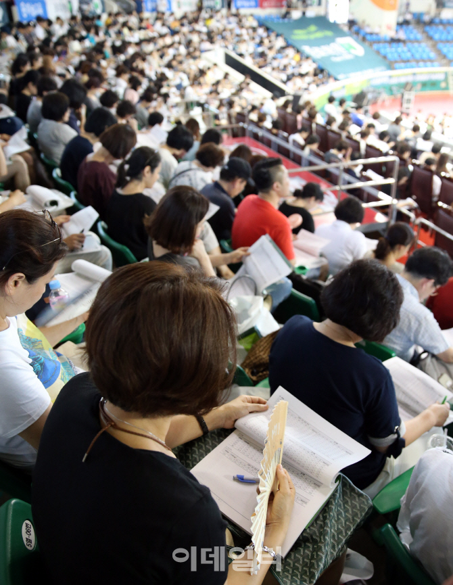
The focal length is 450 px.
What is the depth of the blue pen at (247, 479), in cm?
103.4
